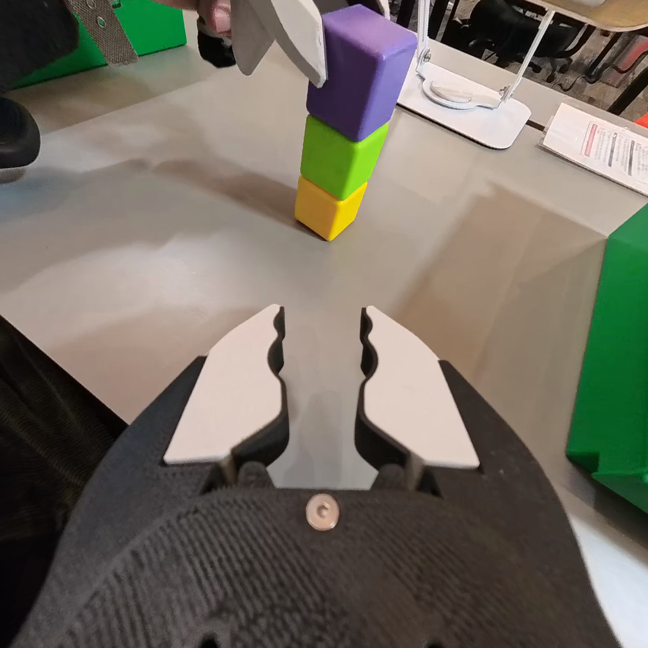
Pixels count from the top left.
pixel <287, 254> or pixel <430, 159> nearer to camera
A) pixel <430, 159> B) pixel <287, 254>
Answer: B
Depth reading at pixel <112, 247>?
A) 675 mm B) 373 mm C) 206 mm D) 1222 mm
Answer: C
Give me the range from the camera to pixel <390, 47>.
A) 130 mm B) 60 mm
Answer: A
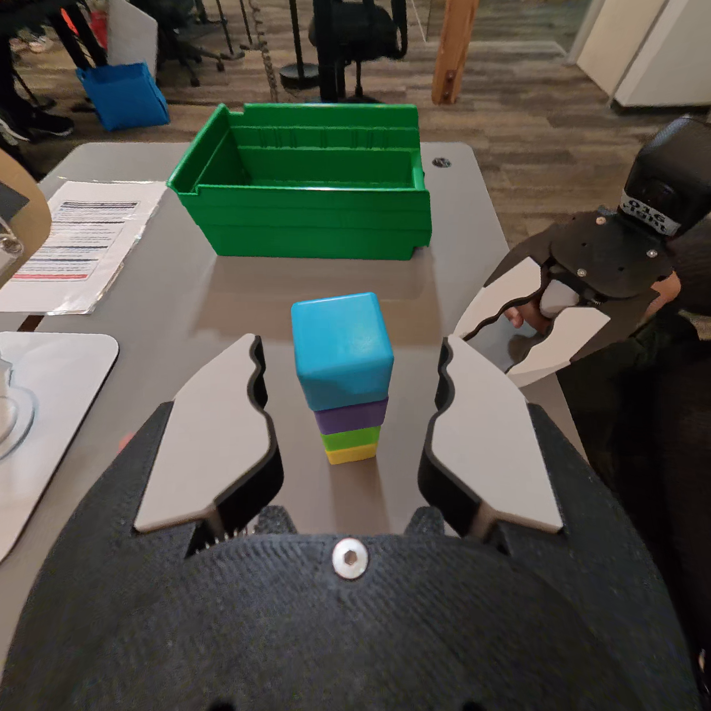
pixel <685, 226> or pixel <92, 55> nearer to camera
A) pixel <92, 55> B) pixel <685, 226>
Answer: B
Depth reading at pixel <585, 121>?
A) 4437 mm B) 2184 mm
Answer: B
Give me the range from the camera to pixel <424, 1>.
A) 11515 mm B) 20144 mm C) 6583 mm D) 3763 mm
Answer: D
